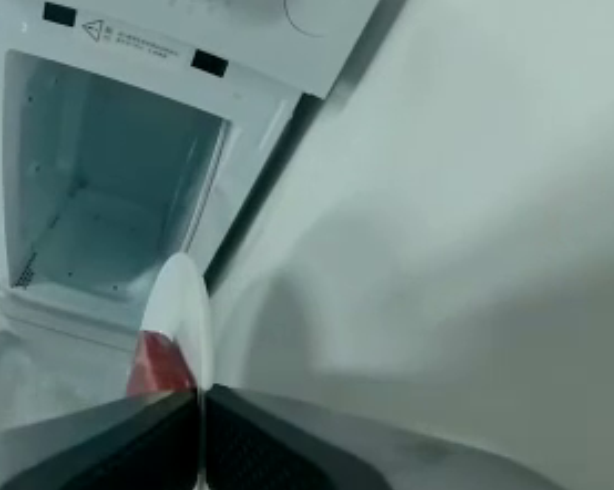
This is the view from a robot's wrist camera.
Prompt: How much is the distance from pixel (484,380) to pixel (54,340) in centimeters?
Response: 38.1cm.

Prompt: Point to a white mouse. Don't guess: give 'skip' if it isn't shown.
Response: skip

Prompt: Depth of the microwave at (134,49) from the viewer in centimeters? Don't guess: give 'skip' if it isn't shown.
Response: 16.9cm.

